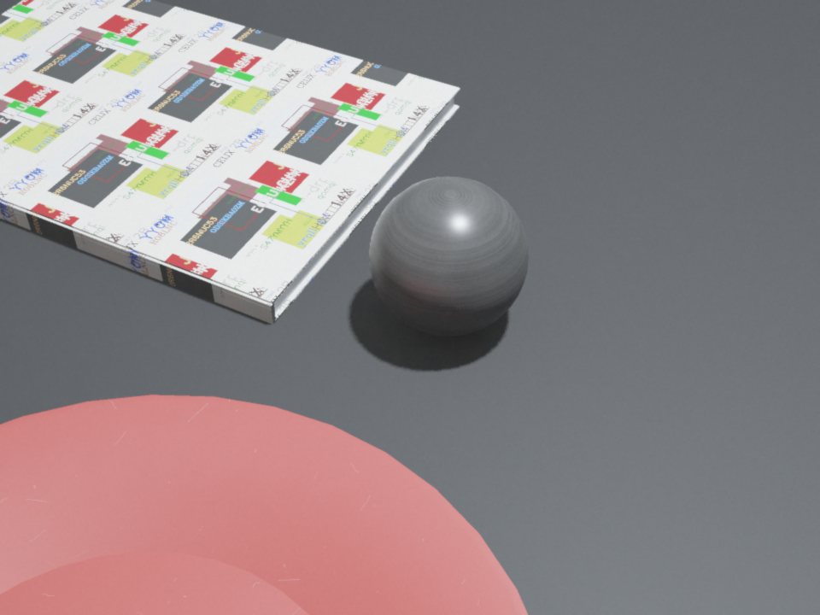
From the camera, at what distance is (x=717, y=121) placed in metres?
0.503

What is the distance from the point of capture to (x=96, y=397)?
1.269 ft

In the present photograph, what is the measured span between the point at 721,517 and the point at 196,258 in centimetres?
21.1

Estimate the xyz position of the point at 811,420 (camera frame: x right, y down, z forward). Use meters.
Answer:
(0.137, 0.039, 0.378)

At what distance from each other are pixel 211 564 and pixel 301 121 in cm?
21.9

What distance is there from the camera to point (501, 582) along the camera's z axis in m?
0.313

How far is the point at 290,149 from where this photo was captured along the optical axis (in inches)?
18.55

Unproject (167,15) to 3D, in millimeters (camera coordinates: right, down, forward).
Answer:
(-120, -144, 550)

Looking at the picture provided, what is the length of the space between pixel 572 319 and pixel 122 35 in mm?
271

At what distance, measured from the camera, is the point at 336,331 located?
0.409m

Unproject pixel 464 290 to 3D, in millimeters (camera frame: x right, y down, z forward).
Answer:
(18, -6, 371)

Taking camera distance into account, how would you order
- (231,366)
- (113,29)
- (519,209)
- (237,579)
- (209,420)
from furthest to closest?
(113,29) → (519,209) → (231,366) → (209,420) → (237,579)

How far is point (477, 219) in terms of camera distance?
372 millimetres

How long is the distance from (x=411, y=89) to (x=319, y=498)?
228 millimetres

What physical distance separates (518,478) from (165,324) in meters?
0.145

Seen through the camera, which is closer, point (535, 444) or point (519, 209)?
point (535, 444)

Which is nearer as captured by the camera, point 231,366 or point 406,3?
point 231,366

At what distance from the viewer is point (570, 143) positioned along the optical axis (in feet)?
1.614

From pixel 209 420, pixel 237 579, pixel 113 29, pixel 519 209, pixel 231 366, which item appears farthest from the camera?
pixel 113 29

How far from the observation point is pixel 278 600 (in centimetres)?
32.5

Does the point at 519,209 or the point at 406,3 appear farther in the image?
the point at 406,3

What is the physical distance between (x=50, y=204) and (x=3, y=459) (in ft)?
0.437

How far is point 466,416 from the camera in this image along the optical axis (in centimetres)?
38.0
